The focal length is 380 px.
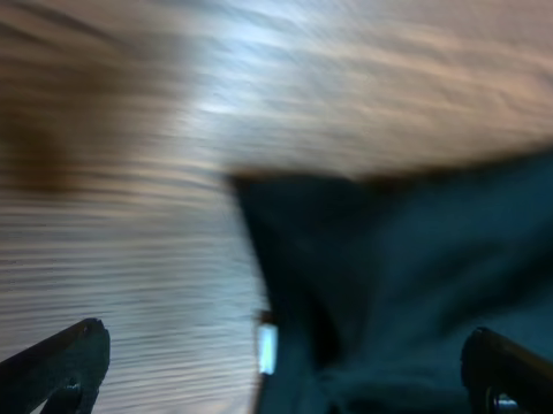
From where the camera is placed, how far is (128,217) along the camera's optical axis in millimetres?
132

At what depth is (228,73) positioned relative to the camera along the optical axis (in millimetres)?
125

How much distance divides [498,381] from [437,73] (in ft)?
0.38

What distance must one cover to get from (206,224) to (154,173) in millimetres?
27

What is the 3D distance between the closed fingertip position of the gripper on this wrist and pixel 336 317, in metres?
0.08

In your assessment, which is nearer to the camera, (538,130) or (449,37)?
(449,37)

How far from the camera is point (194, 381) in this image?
16.3 cm

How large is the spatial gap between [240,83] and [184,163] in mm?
33

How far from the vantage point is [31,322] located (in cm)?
13.4

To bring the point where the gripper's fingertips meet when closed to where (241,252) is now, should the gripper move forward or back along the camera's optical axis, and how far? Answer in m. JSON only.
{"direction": "forward", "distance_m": 0.054}

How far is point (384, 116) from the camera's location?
0.481 ft

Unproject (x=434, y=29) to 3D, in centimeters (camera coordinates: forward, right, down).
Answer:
(14.0, 6.1, -6.8)

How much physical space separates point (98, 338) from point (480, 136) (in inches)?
6.49

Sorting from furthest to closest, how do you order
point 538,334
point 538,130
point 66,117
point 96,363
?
point 538,334, point 538,130, point 66,117, point 96,363

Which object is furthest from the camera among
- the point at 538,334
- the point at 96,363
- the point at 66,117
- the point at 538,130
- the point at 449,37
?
the point at 538,334

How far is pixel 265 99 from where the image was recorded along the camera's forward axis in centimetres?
13.1

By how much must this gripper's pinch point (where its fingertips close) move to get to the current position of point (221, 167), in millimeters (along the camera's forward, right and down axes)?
(40, -22, -48)

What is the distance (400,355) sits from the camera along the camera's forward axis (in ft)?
0.60

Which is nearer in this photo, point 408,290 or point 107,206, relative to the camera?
point 107,206

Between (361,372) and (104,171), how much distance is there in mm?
145

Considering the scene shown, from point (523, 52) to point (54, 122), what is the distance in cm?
18.2

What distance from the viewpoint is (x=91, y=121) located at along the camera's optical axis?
11.9 cm

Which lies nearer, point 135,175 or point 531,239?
point 135,175

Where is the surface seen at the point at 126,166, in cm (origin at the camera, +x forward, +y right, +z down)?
(12.6, -5.0, -1.4)

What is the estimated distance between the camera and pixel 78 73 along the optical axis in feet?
0.37

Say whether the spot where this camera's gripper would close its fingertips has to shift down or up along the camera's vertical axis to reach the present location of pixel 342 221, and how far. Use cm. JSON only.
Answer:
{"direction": "up", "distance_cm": 2.8}

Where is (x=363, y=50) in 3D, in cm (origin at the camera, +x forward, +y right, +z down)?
(13.5, 3.2, -5.7)
